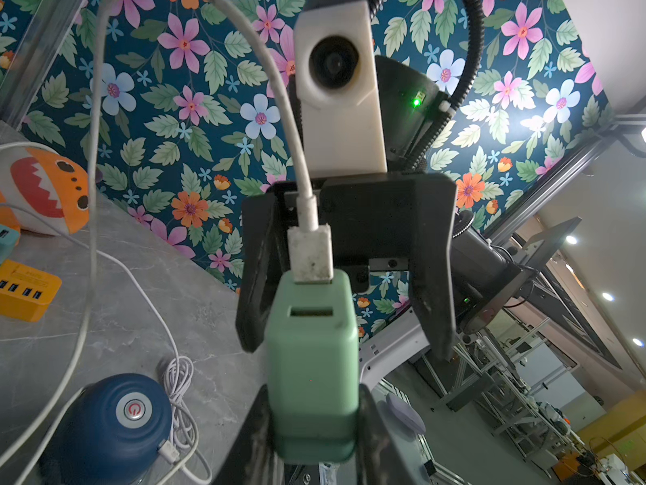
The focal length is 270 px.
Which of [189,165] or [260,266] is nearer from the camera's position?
[260,266]

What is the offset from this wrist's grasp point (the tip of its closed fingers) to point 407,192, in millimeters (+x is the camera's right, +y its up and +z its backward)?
(46, 76, -51)

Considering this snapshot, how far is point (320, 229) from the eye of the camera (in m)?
0.086

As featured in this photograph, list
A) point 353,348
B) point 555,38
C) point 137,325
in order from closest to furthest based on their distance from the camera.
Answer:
point 353,348
point 137,325
point 555,38

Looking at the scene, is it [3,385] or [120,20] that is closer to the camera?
[3,385]

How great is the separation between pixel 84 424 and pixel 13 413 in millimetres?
131

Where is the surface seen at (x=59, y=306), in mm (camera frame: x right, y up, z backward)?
(-357, -81, -359)

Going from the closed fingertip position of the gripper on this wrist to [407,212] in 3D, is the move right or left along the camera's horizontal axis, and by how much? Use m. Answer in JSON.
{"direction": "right", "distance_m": 0.049}

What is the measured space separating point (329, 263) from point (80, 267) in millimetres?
514

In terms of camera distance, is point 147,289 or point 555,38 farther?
point 555,38

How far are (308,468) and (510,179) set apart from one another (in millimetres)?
764

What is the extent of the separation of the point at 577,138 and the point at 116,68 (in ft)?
3.556

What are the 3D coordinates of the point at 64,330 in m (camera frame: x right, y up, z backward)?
(-0.335, -0.106, -0.343)

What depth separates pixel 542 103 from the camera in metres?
0.658

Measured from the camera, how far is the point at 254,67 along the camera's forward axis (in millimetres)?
570

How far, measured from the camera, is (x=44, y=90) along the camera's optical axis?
0.534 m

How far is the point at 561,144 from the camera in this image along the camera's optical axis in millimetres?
702

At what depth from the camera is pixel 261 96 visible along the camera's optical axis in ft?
1.945

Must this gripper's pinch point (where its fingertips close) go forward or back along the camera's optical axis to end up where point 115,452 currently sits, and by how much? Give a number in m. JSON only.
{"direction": "forward", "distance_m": 0.114}

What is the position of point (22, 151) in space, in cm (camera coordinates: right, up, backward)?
(-42.6, 12.0, -37.6)

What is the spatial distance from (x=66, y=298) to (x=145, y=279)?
0.134 metres

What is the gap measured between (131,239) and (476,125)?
0.809 metres

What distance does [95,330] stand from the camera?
1.222 ft

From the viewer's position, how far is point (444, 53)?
60.0cm

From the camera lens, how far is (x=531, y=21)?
59.0cm

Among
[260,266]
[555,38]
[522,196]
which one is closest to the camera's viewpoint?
[260,266]

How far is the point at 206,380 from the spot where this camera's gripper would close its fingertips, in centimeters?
43.5
